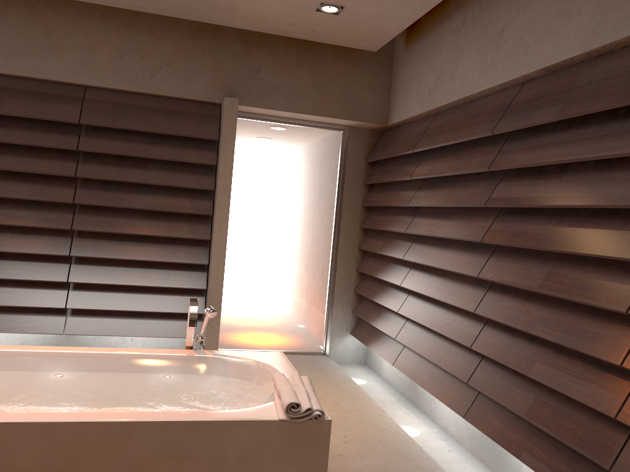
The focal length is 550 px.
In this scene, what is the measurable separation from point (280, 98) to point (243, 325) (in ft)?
6.21

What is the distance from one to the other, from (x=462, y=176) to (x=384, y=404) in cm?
167

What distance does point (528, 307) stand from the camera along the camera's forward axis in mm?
2527

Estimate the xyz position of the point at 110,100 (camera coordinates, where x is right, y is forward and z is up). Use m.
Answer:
(-1.50, 4.01, 1.00)

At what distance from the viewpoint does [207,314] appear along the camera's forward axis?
2626 millimetres

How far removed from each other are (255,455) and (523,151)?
1.85 m

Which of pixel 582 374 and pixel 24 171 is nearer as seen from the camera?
pixel 582 374

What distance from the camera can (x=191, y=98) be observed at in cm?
411

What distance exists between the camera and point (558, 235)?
2338 millimetres

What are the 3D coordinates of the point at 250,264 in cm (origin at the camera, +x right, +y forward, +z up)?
(-54, 458, -24)

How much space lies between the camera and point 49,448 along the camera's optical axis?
1674 millimetres

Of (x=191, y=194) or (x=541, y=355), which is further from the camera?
(x=191, y=194)

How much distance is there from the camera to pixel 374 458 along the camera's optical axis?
2.77 metres

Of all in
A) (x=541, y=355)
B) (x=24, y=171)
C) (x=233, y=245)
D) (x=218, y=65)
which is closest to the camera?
(x=541, y=355)

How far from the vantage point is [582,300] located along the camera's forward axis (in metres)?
2.13

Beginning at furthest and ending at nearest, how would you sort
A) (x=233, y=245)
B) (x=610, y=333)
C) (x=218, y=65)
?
(x=233, y=245)
(x=218, y=65)
(x=610, y=333)

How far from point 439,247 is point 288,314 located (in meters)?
1.71

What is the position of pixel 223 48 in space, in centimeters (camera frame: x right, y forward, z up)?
(-70, 415, 143)

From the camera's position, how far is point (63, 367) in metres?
2.41

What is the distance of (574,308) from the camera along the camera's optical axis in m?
2.28

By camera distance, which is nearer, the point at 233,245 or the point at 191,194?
the point at 191,194

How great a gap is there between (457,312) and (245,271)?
6.51 feet

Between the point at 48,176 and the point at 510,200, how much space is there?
124 inches
